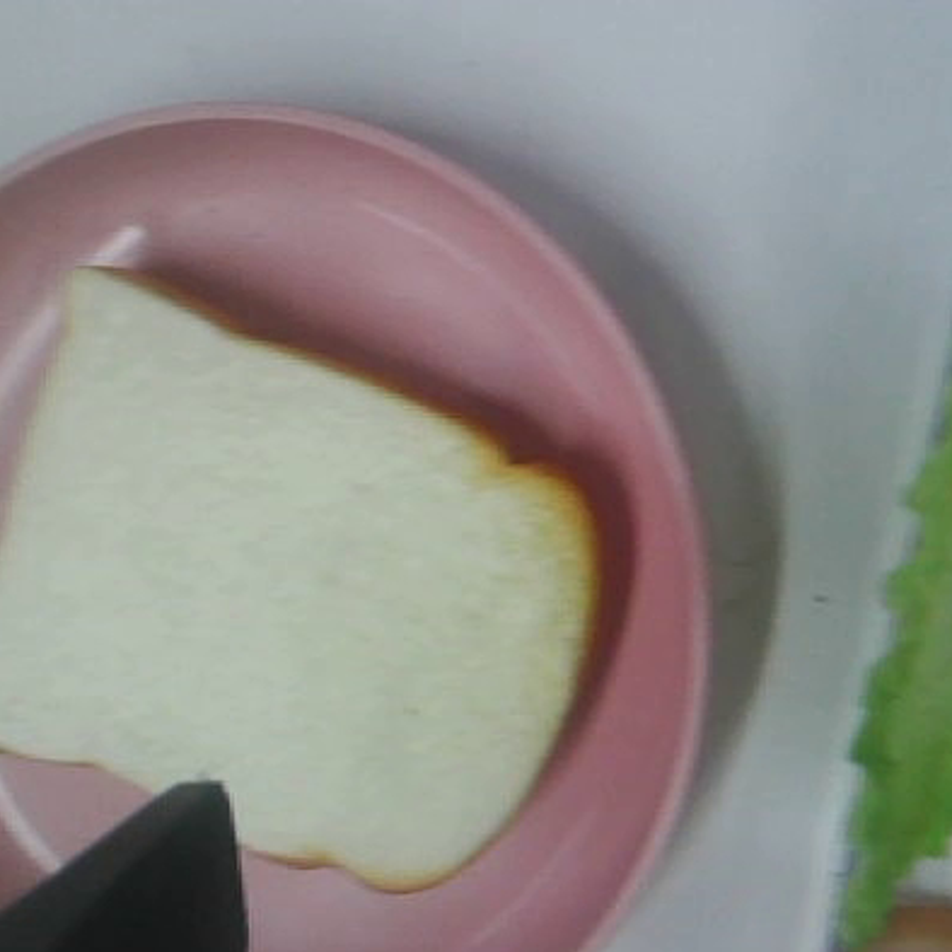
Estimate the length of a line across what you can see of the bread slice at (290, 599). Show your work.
Actual span ~ 12.4 cm
Edges: (12, 496), (569, 703)
Apparent span = sqrt((569 - 12)**2 + (703 - 496)**2) = 594 px
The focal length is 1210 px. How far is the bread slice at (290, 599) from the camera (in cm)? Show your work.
Distance = focal length * actual span / apparent span = 1210 * 12.4 / 594 = 25.3 cm
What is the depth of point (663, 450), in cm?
23.0
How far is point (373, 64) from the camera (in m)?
0.263
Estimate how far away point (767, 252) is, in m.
0.250
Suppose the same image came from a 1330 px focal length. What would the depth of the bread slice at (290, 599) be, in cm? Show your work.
Distance = focal length * actual span / apparent span = 1330 * 12.4 / 594 = 27.8 cm
